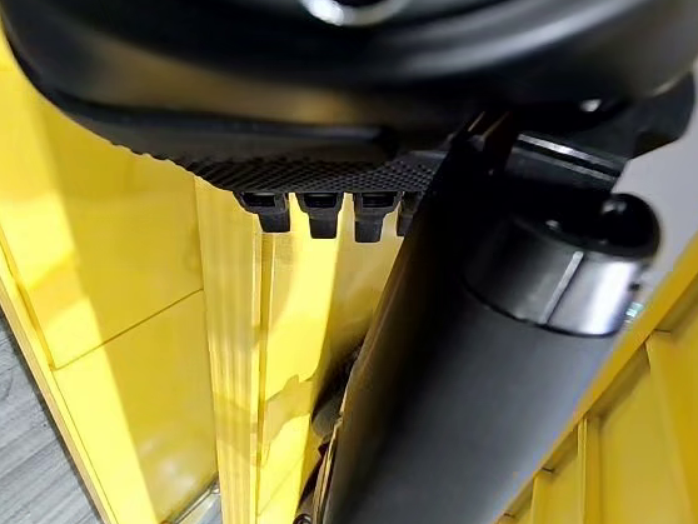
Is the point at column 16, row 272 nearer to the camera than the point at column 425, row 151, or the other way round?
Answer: The point at column 425, row 151
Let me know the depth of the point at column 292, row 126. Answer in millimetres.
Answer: 61 millimeters
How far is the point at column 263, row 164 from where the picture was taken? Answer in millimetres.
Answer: 87 millimeters
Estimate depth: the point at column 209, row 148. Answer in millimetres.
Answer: 69 millimeters
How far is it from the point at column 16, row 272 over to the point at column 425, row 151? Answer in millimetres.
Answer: 663 millimeters
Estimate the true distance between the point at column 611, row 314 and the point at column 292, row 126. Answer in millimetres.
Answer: 56 millimeters
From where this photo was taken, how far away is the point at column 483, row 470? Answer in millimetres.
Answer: 73 millimeters
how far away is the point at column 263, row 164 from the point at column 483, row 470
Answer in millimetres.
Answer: 79 millimeters
